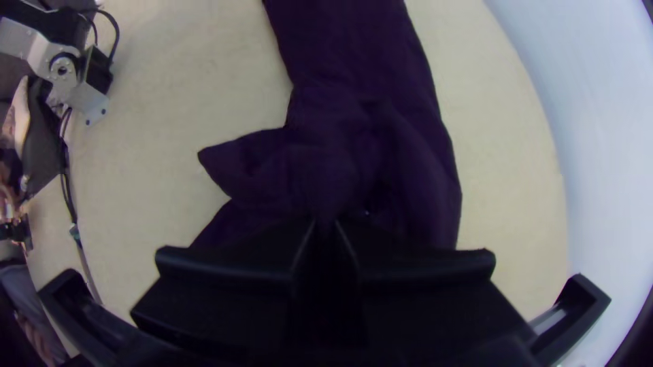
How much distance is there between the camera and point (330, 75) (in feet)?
0.654

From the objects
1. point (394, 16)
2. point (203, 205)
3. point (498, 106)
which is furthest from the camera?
point (498, 106)

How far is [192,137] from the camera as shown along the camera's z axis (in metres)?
0.208

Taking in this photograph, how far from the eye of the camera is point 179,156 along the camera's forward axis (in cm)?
20.3

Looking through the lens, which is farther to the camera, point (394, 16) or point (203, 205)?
point (394, 16)

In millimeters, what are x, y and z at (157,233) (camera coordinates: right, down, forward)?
(-176, 81, 185)

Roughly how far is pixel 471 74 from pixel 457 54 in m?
0.035

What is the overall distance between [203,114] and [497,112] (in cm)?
36.7

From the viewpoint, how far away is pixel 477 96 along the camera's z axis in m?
0.257

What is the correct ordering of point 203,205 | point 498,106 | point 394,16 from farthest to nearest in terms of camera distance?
point 498,106
point 394,16
point 203,205

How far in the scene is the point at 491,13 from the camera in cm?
30.8

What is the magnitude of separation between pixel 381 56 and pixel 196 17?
0.801ft

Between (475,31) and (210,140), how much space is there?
0.410m

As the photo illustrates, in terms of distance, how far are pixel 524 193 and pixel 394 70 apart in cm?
26.0

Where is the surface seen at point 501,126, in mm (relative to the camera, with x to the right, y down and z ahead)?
(240, -40, 254)

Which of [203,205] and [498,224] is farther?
[498,224]

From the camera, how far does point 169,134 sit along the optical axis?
8.10 inches

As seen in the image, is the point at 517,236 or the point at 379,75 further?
the point at 517,236

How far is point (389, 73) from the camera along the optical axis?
20.4 centimetres

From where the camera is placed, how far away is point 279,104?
22.4cm

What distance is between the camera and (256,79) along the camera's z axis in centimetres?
22.7

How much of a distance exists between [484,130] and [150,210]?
15.80 inches

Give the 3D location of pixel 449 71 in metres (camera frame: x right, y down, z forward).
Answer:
(0.159, -0.109, 0.258)
